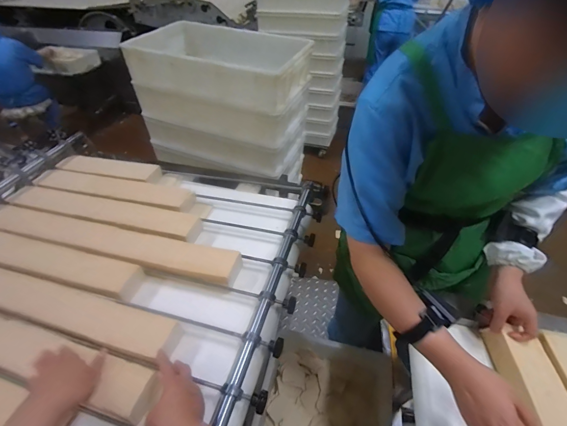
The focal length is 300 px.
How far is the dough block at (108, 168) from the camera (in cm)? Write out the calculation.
Opposite edges: (60, 161), (161, 175)
Real size ≈ 33.1 cm
Apparent size = √((161 − 60)² + (175 − 161)²) = 102 px
Distance = focal length × real size / apparent size = 300 × 33.1 / 102 = 97.4 cm
